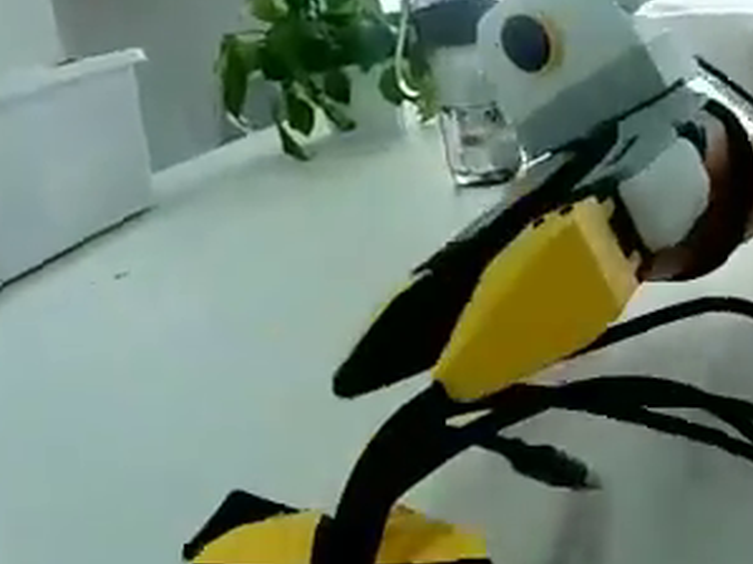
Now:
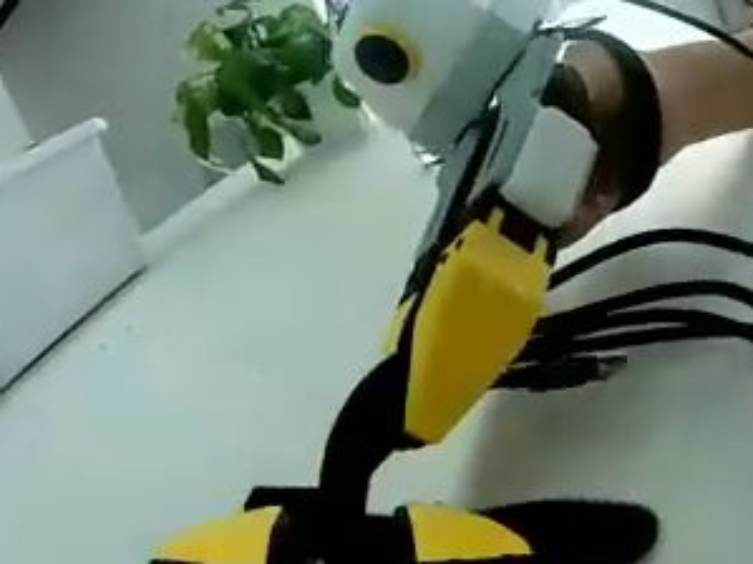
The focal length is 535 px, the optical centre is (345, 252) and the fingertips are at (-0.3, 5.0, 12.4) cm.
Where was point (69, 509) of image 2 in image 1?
[25, 450]
